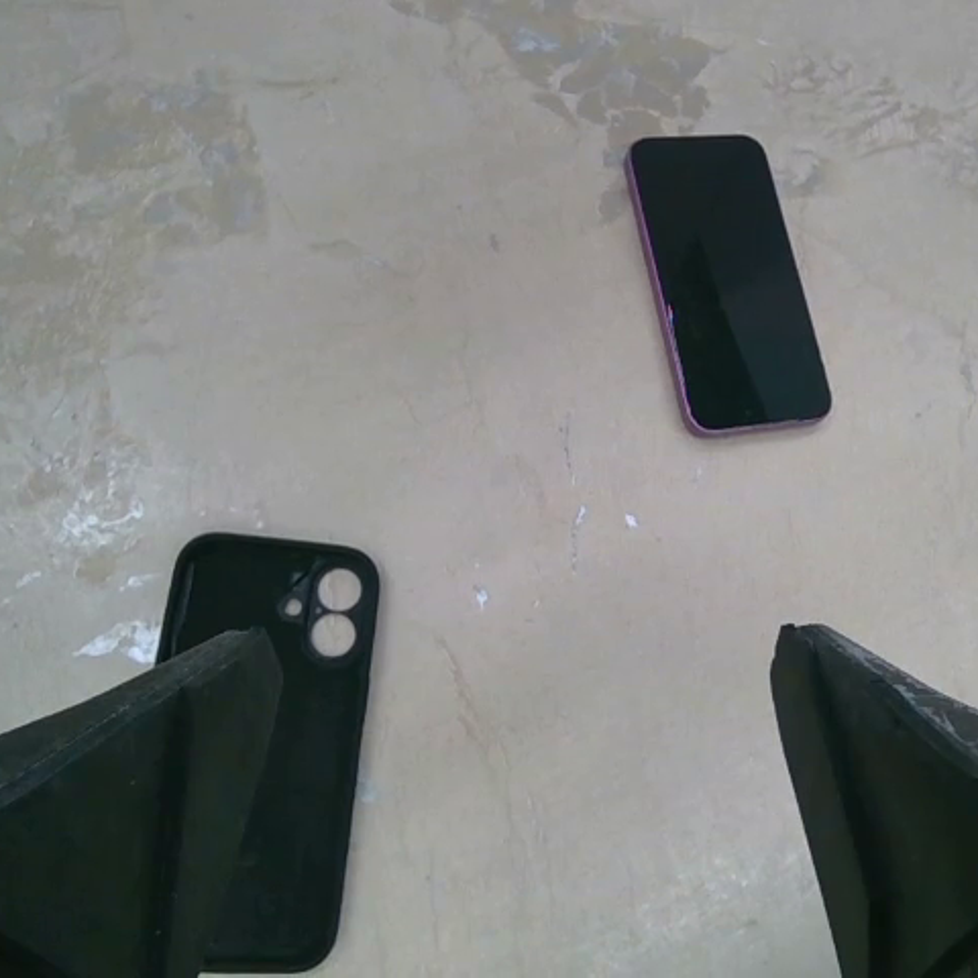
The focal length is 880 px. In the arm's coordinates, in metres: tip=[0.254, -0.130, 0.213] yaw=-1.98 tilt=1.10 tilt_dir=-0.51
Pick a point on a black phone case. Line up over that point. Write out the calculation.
Black phone case: at (239, 575)
Where the gripper would land: (453, 692)
Error right in the picture ≈ -0.082 m
Error up in the picture ≈ 0.042 m
Picture right, in the arm's axes = (cos(yaw), sin(yaw)) = (cos(-1.98), sin(-1.98)) = (-0.398, -0.917)
Picture up, in the arm's axes = (-sin(yaw), cos(yaw)) = (0.917, -0.398)
Move = error right × picture right + error up × picture up = -0.082 × (-0.398, -0.917) + 0.042 × (0.917, -0.398) = (0.071, 0.058) m
Target = tip + move = (0.254, -0.130) + (0.071, 0.058) = (0.325, -0.072) m
Length of the move = √(0.071² + 0.058²) = 0.092 m
Lined up already (within 0.02 m)? 0.092 ≥ 0.02, so no
